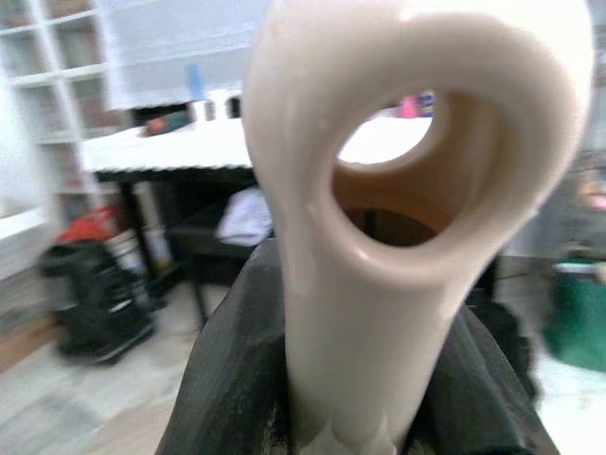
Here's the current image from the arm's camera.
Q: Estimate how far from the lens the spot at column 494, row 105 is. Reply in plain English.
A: Looking through the camera, the spot at column 494, row 105 is about 5.6 cm away.
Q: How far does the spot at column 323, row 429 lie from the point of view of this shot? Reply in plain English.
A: The scene depth at the spot at column 323, row 429 is 6.1 cm.
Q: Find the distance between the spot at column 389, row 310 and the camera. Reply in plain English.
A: The distance from the camera to the spot at column 389, row 310 is 5.8 cm.
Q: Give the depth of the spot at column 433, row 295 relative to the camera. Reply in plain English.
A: The camera sees the spot at column 433, row 295 at a depth of 5.9 cm.
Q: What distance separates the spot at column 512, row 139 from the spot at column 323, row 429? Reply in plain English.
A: The Euclidean distance from the spot at column 512, row 139 to the spot at column 323, row 429 measures 5.4 cm.
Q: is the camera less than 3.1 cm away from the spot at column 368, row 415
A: no
